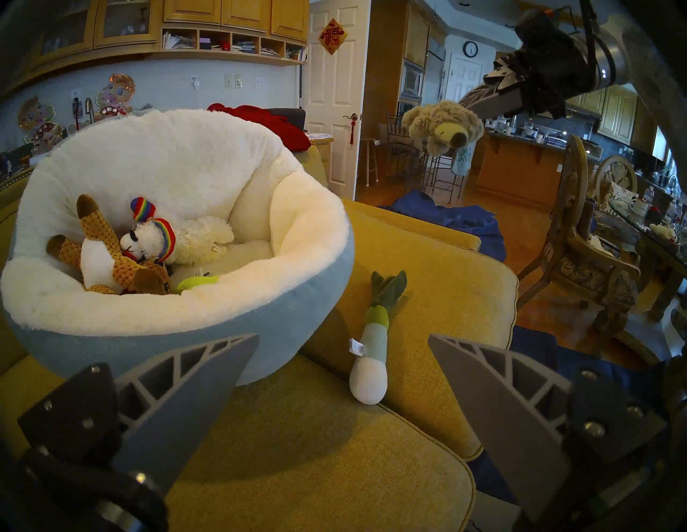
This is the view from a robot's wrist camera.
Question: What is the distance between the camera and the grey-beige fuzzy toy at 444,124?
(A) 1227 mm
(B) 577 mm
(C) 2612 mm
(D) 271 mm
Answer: (D) 271 mm

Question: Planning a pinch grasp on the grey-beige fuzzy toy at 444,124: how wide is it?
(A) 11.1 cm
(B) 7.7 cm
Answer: (B) 7.7 cm

